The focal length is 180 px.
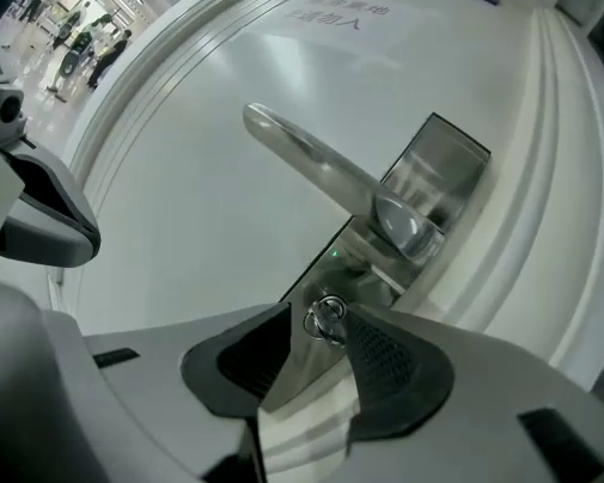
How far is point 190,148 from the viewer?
20.6 centimetres

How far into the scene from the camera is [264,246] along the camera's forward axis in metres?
0.164

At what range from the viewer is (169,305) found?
195 millimetres

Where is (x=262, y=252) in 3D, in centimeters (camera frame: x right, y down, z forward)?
(-3.6, 1.1, 16.4)

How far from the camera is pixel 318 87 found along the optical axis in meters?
0.161

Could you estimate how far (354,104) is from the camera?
0.148m

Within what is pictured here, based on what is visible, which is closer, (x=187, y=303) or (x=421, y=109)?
(x=421, y=109)

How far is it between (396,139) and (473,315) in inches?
6.07

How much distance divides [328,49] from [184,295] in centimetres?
36.1

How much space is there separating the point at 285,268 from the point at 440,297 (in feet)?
0.406

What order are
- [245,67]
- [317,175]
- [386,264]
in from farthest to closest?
[245,67] → [386,264] → [317,175]

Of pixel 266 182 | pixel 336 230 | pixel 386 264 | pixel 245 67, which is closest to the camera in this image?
pixel 386 264

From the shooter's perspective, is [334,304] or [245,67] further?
[245,67]

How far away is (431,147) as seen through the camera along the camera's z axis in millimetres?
122

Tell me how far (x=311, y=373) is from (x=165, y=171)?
30.1cm

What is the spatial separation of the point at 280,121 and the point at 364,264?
0.112 metres

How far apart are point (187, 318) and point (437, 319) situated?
237 mm

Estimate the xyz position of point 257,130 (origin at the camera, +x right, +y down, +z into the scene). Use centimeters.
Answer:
(-2.9, -6.8, 9.9)

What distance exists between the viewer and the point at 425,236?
0.245 feet

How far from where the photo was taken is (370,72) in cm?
14.4

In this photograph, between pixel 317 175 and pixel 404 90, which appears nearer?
pixel 317 175

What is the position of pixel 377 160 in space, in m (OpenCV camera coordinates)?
(0.066, -0.070, 0.139)

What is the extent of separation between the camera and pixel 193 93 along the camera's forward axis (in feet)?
0.738
